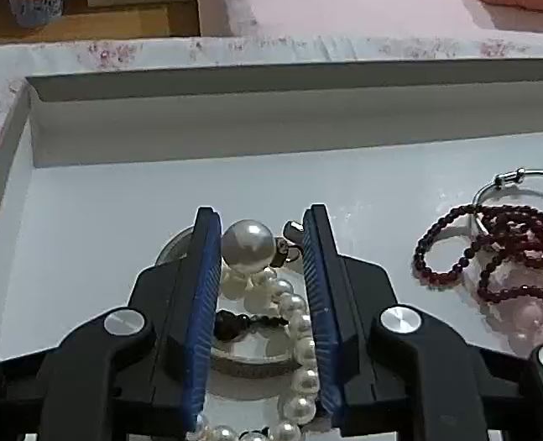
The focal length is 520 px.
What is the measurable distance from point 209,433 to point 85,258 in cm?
8.7

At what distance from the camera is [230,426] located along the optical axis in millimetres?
155

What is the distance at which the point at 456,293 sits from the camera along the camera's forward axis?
19.2 cm

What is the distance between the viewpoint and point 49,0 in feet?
5.252

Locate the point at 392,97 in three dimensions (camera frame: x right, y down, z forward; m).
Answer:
(0.060, -0.059, 0.248)

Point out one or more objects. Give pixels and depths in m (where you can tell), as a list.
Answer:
- grey tray (315, 86): 0.239 m
- pearl bracelet (294, 388)

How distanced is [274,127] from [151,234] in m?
0.082

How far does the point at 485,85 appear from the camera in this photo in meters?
0.254

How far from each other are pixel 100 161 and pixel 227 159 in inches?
2.29

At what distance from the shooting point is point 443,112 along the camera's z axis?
0.254 m

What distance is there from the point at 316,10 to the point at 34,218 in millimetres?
883

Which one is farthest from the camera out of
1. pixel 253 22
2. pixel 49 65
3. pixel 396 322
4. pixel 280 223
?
pixel 253 22

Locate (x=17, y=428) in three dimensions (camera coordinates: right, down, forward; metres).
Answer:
(-0.040, 0.037, 0.073)

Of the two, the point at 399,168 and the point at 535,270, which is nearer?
the point at 535,270

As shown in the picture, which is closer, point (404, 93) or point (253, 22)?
point (404, 93)

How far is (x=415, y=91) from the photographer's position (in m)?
0.248

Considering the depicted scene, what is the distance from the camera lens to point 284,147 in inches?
9.41

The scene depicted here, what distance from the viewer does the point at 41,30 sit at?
1642 mm
